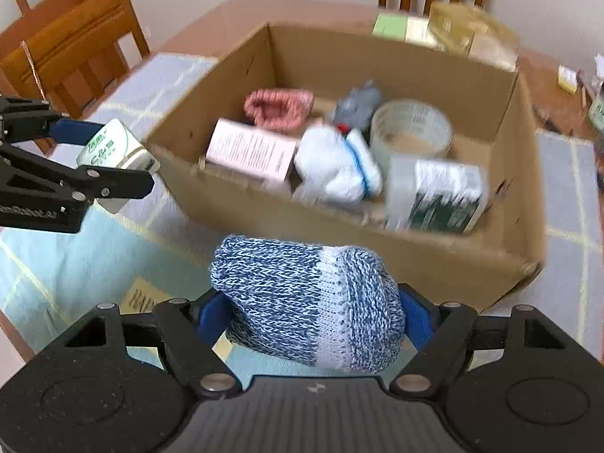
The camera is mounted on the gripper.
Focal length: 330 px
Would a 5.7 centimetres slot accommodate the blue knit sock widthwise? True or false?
true
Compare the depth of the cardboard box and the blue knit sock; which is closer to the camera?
the blue knit sock
